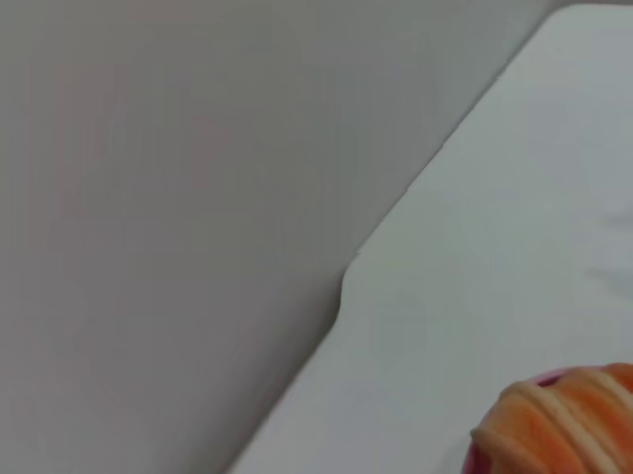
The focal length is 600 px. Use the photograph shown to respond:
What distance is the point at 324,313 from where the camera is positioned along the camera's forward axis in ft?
1.555

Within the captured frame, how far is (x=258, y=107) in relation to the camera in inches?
14.00

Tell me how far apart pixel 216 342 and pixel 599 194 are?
0.289 meters

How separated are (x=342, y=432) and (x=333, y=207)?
15.7 centimetres

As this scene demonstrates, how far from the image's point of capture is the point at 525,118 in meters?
0.518

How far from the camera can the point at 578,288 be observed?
0.387 meters

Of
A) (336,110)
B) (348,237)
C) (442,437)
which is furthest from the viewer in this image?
(348,237)

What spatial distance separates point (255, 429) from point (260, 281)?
0.316ft

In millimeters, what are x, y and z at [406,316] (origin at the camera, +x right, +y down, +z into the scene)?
(67, 54, 417)

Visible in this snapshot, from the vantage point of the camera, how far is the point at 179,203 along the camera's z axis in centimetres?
33.7

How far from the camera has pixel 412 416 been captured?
36.6cm

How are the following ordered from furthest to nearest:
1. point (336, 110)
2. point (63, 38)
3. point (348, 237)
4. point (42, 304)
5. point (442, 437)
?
1. point (348, 237)
2. point (336, 110)
3. point (442, 437)
4. point (42, 304)
5. point (63, 38)

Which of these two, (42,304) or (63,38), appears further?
(42,304)

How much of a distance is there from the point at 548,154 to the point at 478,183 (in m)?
0.058

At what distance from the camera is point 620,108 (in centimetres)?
48.8

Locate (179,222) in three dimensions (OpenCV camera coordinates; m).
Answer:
(-0.074, -0.010, 0.342)

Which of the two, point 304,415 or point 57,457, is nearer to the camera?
point 57,457

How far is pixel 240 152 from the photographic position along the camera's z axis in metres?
0.357

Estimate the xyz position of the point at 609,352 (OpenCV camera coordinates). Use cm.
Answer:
(17.3, 6.5, 35.2)

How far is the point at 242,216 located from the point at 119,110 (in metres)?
0.110

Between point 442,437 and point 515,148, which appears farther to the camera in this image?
point 515,148

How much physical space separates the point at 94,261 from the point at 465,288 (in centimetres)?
24.3

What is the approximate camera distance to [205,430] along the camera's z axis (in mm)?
415
